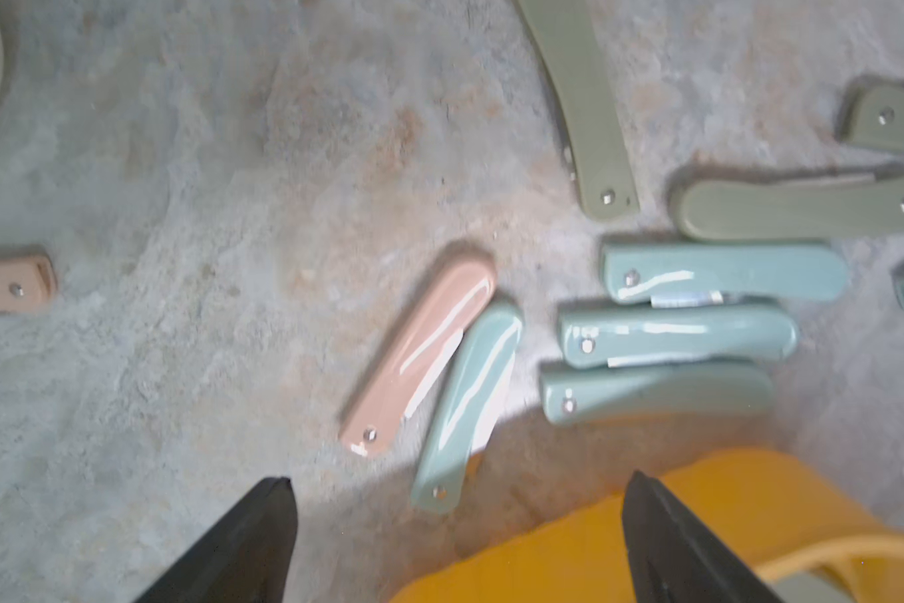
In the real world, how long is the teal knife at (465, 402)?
around 9.8 cm
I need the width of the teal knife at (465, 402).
Close to 2.6 cm.
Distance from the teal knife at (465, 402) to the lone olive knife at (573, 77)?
It's about 12.8 cm.
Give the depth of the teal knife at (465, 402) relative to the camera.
The camera is 18.6 cm from the teal knife at (465, 402).
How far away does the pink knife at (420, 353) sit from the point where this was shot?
It's roughly 18.0 cm from the lens.
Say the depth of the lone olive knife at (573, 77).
16.6 cm, roughly.
